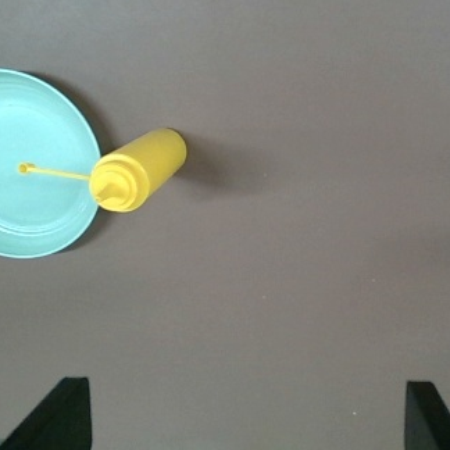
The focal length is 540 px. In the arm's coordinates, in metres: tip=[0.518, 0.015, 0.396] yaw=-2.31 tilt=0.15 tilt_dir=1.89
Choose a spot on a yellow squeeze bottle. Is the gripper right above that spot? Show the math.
Yellow squeeze bottle: pixel (135, 170)
Going straight down, the gripper lands at: (302, 162)
Offset right in the picture ≈ -0.122 m
Offset up in the picture ≈ 0.019 m
Picture right, in the arm's axes = (cos(yaw), sin(yaw)) = (cos(-2.31), sin(-2.31)) = (-0.674, -0.739)
Picture up, in the arm's axes = (-sin(yaw), cos(yaw)) = (0.739, -0.674)
Move = offset right * picture right + offset up * picture up = -0.122 * (-0.674, -0.739) + 0.019 * (0.739, -0.674) = (0.096, 0.077) m
Target = tip + move = (0.518, 0.015) + (0.096, 0.077) = (0.614, 0.092) m
Length of the move = sqrt(0.096^2 + 0.077^2) = 0.123 m
Lined up (within 0.02 m)? 0.123 >= 0.02, so no
